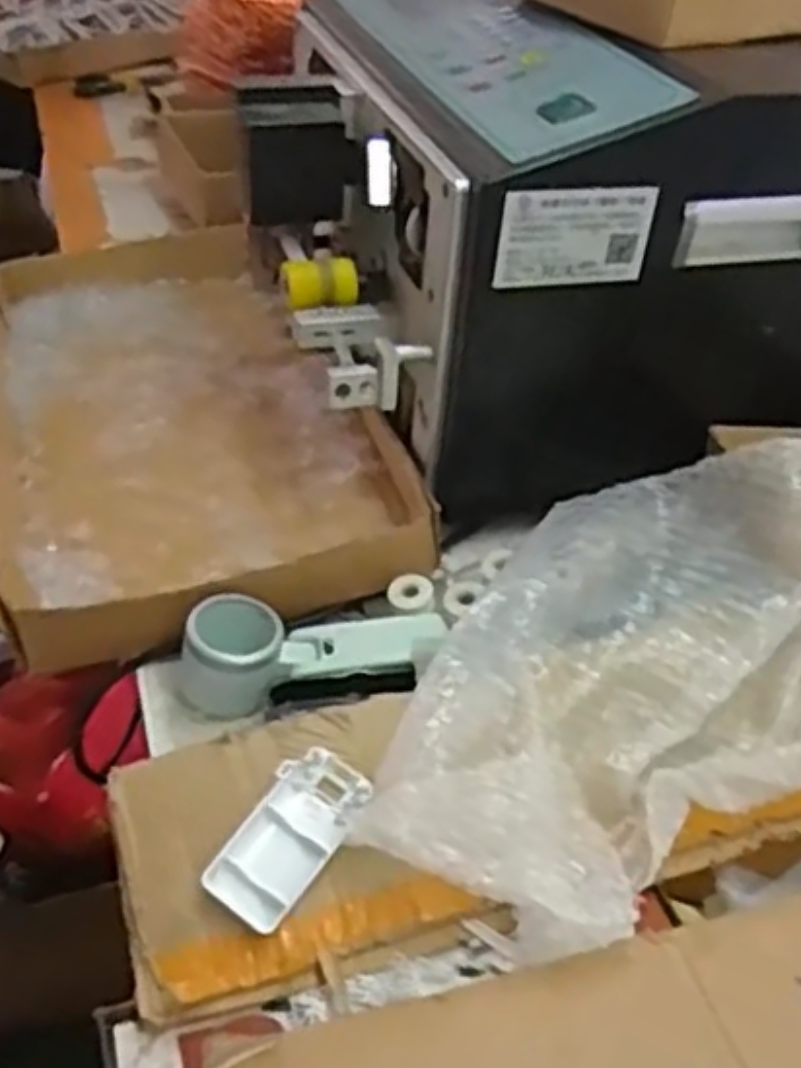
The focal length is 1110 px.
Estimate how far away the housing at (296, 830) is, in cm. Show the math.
Endpoints: (342, 760), (232, 914)
Physical size ≈ 9.9 cm
Size in the image = sqrt((342 - 232)^2 + (914 - 760)^2) = 189 px
Distance = focal length * physical size / size in the image = 1110 * 9.9 / 189 = 58.1 cm
